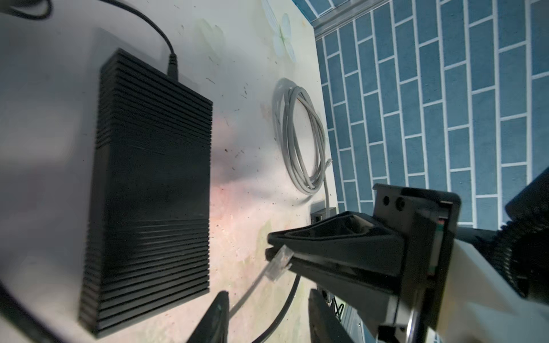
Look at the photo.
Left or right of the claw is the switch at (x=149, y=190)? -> left
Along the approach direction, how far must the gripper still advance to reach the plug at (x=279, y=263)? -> 0.023 metres
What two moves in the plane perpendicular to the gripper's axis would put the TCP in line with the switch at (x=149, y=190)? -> left: 0.069 metres, then up: 0.034 metres
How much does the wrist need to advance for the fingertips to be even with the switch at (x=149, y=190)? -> 0.042 metres
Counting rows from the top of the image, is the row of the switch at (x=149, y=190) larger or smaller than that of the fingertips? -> smaller
